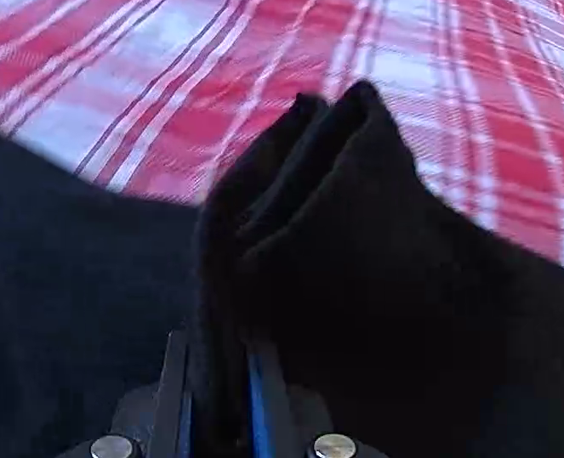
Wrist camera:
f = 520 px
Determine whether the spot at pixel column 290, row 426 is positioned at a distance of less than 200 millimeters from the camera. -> yes
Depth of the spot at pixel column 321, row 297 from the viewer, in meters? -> I'd estimate 0.139 meters.
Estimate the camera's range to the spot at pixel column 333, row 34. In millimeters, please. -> That's 341 millimeters.
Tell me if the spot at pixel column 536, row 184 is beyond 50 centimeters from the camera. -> no
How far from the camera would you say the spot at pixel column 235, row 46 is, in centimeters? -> Approximately 31.0 centimeters.
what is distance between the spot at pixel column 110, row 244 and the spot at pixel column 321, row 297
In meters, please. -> approx 0.079 meters
